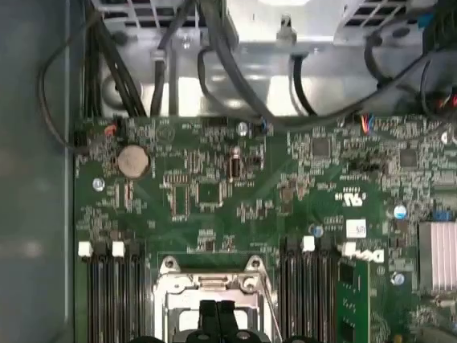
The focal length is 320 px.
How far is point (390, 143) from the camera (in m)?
0.209
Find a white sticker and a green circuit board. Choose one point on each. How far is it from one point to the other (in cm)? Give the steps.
White sticker: at (356, 226), depth ≈ 20.7 cm
Green circuit board: at (211, 193), depth ≈ 20.9 cm
Offset across the image ≈ 9.7 cm
Depth offset = 20.9 - 20.7 = 0.2 cm
Total distance = √(offset across the image² + depth offset²) = √(9.7² + 0.2²) = 9.7 cm
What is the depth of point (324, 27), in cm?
12.9
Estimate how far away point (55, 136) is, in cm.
17.6
